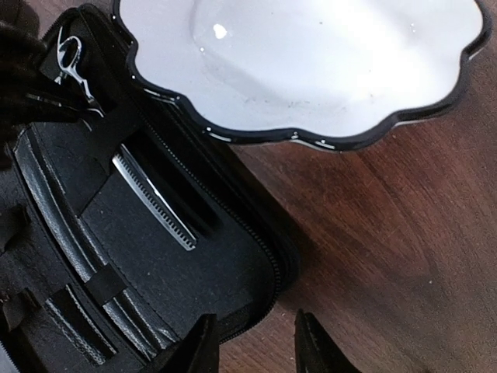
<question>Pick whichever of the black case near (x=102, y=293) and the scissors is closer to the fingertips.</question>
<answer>the black case</answer>
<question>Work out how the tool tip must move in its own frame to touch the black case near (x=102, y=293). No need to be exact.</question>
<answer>4in to the left, 1in down, 1in forward</answer>
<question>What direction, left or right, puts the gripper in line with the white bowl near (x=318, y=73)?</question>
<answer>right</answer>
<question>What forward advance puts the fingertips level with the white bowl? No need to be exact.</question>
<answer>2in</answer>
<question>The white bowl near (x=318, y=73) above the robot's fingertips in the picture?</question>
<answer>yes</answer>
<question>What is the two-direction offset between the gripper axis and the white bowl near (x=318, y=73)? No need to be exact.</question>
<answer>1in to the right, 4in up</answer>
